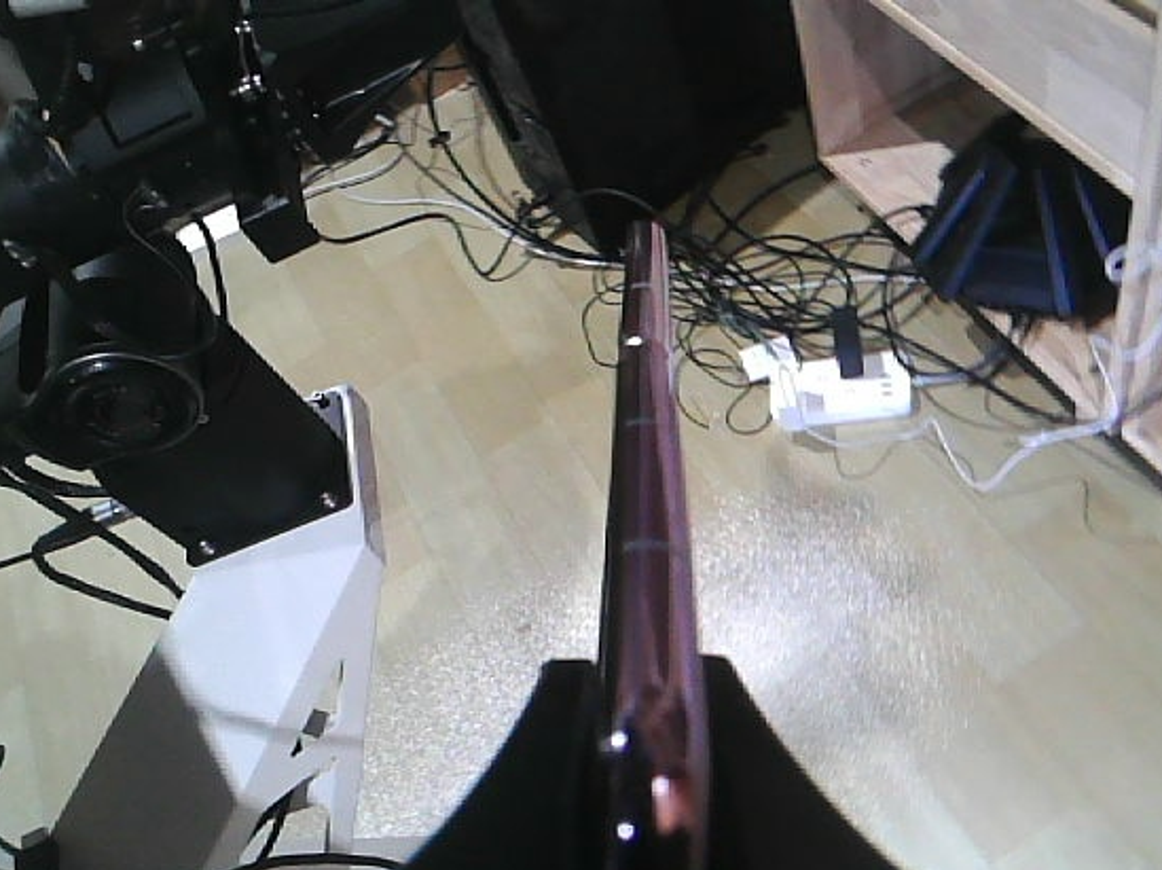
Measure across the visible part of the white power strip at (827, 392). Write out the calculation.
True span ≈ 17.8 cm
Edges: (772, 398), (911, 384)
Span in pixels = √((911 − 772)² + (398 − 384)²) = 140 px
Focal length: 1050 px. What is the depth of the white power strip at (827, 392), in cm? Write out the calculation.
Depth = focal length × true span / span in pixels = 1050 × 17.8 / 140 = 133.5 cm
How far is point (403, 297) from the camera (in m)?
1.709
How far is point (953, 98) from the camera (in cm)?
147.1
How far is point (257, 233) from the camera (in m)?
0.373
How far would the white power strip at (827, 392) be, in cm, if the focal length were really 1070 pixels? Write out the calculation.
Depth = focal length × true span / span in pixels = 1070 × 17.8 / 140 = 136.0 cm
